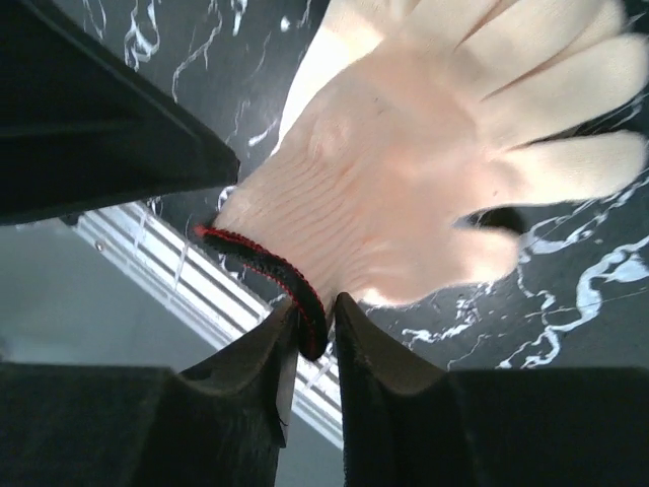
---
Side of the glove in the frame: right.
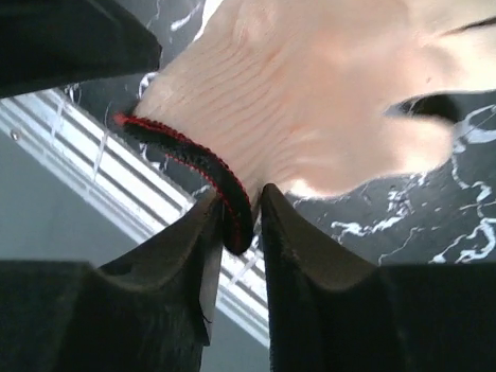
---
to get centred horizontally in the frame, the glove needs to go left.
